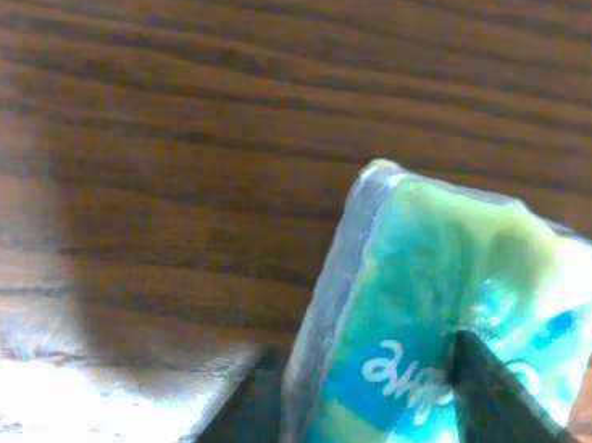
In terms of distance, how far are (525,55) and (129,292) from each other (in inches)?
3.69

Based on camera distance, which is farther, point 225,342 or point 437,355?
point 225,342

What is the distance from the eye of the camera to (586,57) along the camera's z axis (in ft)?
0.354

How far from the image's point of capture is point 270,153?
10.2 cm

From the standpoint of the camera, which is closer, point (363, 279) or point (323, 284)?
point (363, 279)

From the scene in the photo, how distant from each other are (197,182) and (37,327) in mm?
39

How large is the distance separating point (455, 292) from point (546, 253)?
0.069ft

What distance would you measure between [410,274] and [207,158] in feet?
0.143

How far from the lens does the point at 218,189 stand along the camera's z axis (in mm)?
102

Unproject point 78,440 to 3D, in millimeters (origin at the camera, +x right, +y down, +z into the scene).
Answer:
(-41, 42, 107)

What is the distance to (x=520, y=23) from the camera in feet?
0.343

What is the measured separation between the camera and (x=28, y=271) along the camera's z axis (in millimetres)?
100

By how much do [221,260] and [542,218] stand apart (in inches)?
2.79

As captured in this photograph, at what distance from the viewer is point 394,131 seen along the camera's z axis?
0.344 ft

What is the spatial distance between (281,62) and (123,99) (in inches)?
1.16

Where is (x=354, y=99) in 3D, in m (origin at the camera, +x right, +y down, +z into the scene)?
(0.012, -0.024, 0.102)

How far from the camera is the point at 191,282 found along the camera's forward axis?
104mm

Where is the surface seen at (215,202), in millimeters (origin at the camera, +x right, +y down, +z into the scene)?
(-15, -4, 102)

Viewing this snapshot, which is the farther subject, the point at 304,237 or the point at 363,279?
the point at 304,237

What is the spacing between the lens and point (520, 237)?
0.090 metres

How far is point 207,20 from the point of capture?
9.6cm
